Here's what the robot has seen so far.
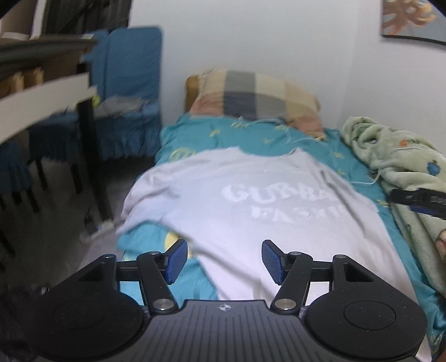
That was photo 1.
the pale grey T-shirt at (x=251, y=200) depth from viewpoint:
40 centimeters
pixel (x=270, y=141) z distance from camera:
75 centimeters
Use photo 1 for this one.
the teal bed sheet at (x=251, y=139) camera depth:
75 centimeters
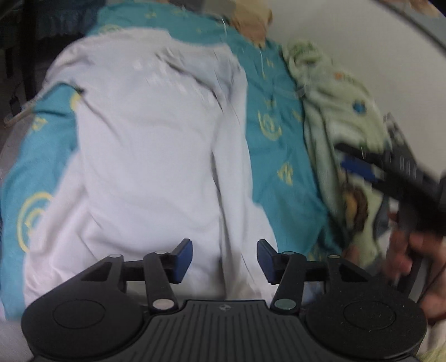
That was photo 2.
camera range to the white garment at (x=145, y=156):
24 centimeters
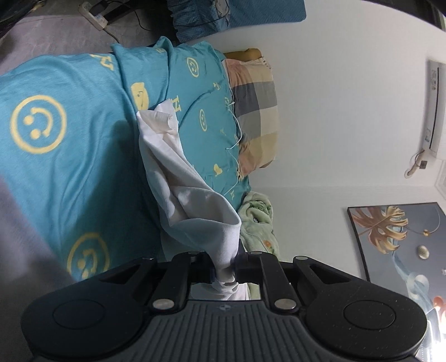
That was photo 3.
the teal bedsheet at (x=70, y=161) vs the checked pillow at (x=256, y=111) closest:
the teal bedsheet
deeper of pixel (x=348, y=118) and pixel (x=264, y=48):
pixel (x=348, y=118)
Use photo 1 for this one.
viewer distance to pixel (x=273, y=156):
65 centimeters
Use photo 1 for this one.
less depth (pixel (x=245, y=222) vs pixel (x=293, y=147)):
pixel (x=245, y=222)
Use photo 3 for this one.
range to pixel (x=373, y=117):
122 centimeters
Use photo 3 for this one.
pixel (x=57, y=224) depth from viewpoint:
18 centimeters
